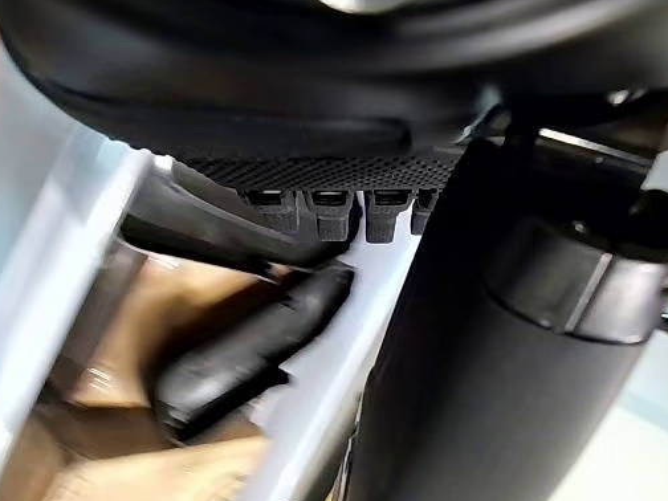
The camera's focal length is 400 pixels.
1. Give the depth of the point at (x=337, y=317) relative to the camera.
(1) 0.26 metres (2) 0.05 metres (3) 0.56 metres (4) 0.12 metres
3
2. How far is the point at (x=232, y=297) from where the picture was taken?
(1) 0.63 metres (2) 0.96 metres (3) 0.42 metres
3
3. Camera distance of the point at (x=406, y=158)?
(1) 0.07 metres (2) 0.10 metres (3) 0.14 metres
1
